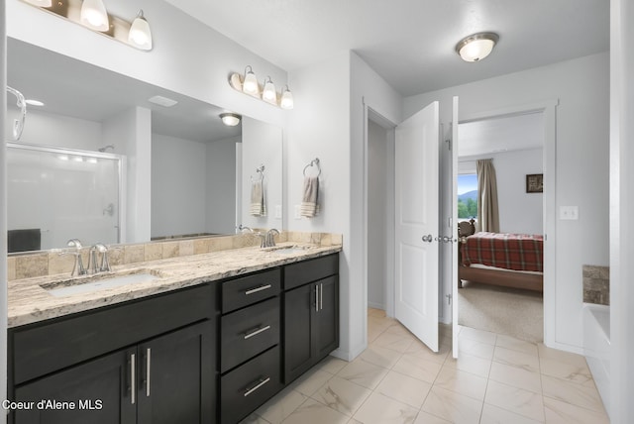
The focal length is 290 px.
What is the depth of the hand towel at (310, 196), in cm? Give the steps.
Edges: (311, 176), (308, 217)
Real size: about 33.2 cm
Size in the image = sqrt((311 - 308)^2 + (217 - 176)^2) = 41 px
Depth = focal length * real size / size in the image = 290 * 33.2 / 41 = 234.8 cm
